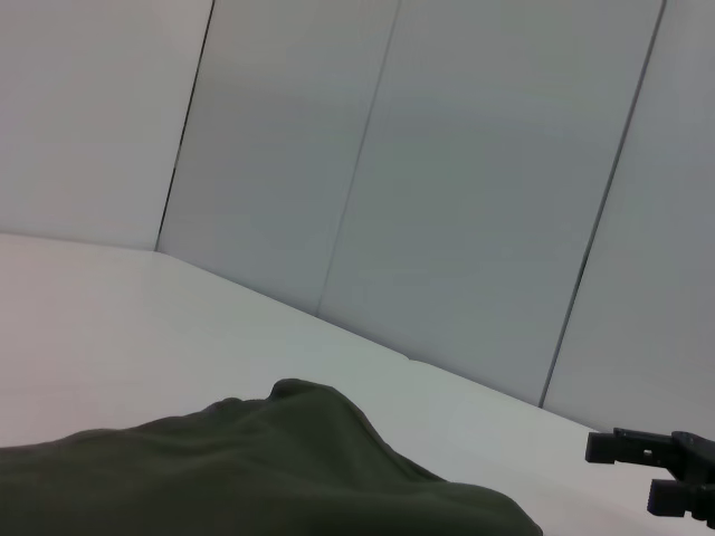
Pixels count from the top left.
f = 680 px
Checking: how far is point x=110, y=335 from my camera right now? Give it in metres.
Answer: around 0.698 metres
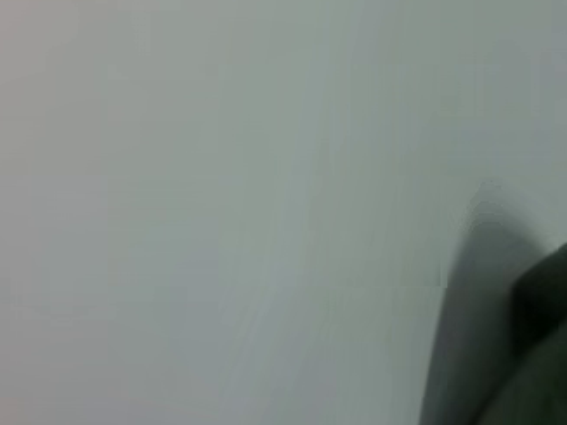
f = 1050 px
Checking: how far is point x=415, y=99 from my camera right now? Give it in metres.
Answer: around 0.264 metres
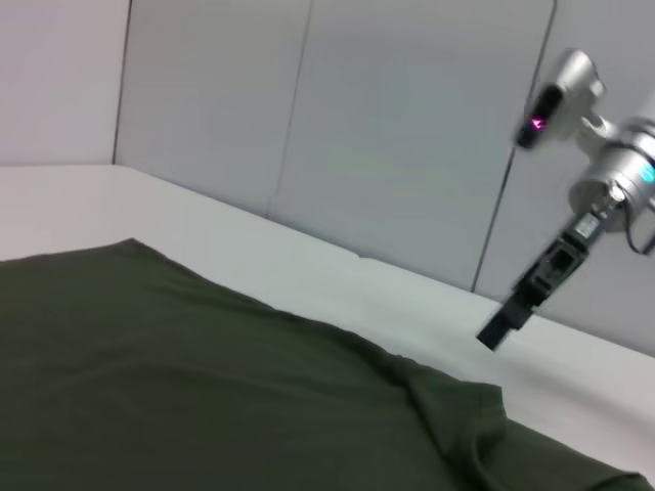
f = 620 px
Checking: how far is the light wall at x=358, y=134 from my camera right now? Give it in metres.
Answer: around 1.049 metres
